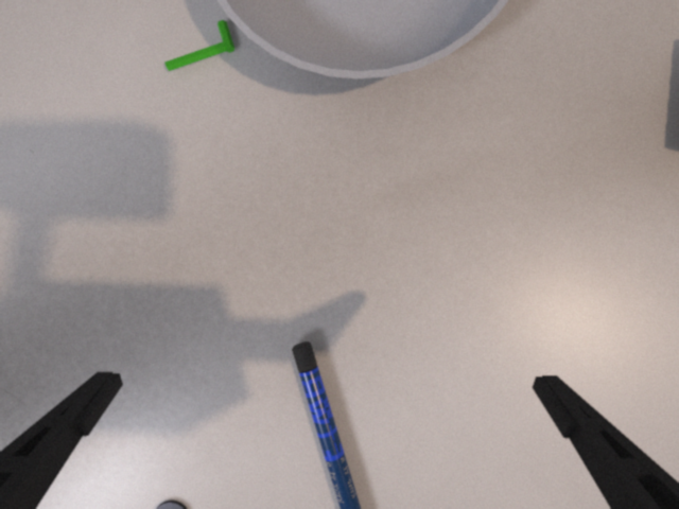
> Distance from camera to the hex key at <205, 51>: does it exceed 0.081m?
yes
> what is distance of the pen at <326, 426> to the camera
0.171m
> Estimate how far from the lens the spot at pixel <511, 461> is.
0.176m
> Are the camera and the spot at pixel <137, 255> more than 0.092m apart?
yes
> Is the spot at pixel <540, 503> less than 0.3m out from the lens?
yes
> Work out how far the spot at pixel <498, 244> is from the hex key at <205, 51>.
0.170m
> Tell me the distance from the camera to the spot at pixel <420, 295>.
0.178m
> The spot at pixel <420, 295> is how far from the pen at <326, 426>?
0.076m
